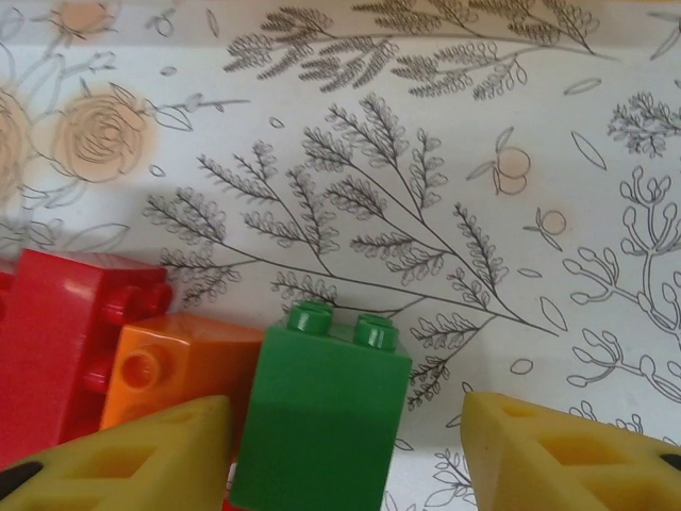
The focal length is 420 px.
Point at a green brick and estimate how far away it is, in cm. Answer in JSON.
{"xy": [325, 410], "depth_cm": 8.6}
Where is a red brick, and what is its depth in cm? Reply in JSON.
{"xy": [53, 341], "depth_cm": 8.8}
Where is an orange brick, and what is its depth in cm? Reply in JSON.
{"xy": [176, 367], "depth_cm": 8.9}
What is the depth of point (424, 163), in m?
0.119
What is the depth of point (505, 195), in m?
0.118
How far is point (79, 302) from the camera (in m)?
0.088
